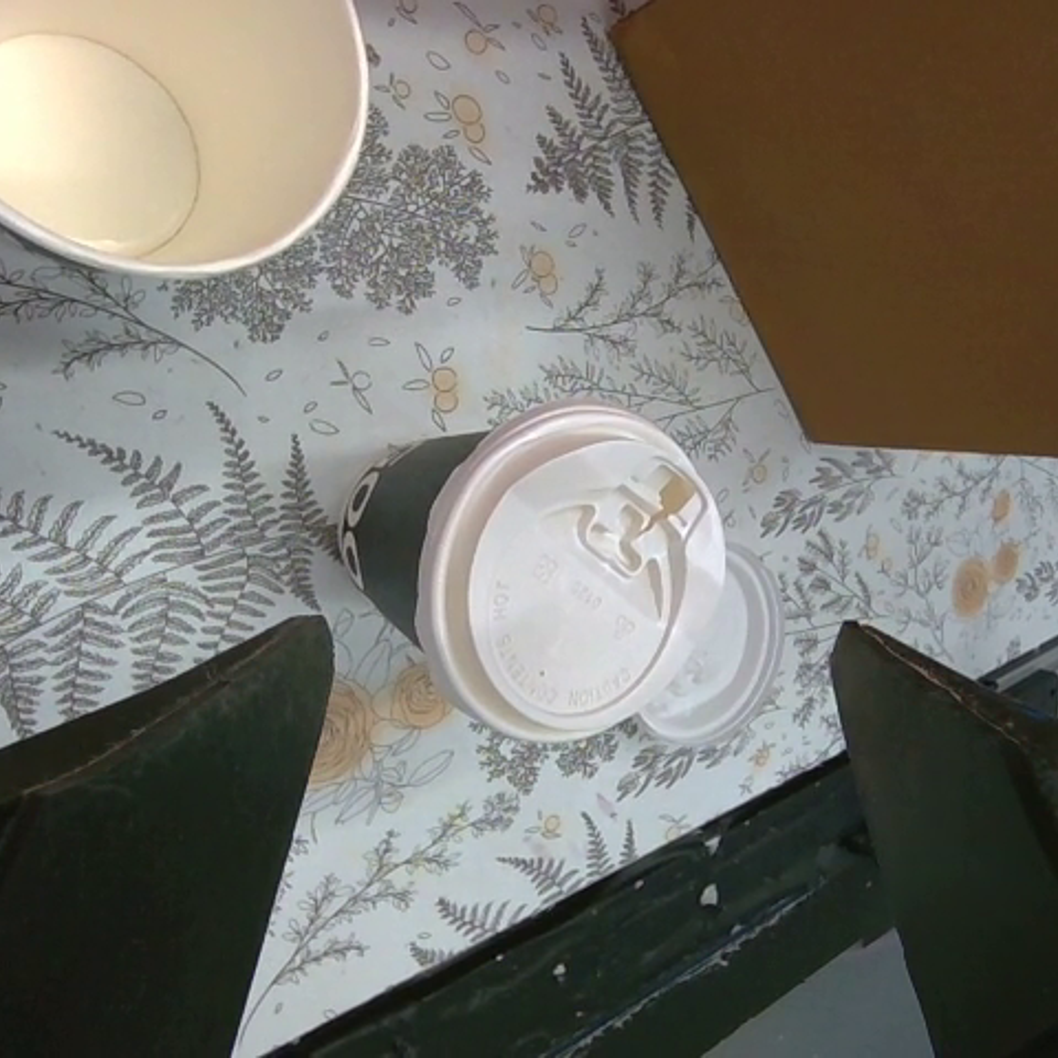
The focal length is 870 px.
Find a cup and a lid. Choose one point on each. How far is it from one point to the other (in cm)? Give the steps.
Cup: pixel (547, 549), depth ≈ 21.5 cm
Lid: pixel (719, 693), depth ≈ 40.3 cm
Difference in the image plane ≈ 9.9 cm
Depth difference = 40.3 - 21.5 = 18.8 cm
Distance = sqrt(difference in the image plane^2 + depth difference^2) = sqrt(9.9^2 + 18.8^2) = 21.2 cm
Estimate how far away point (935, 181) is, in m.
0.284
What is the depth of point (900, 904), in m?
0.119
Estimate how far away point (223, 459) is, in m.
0.277
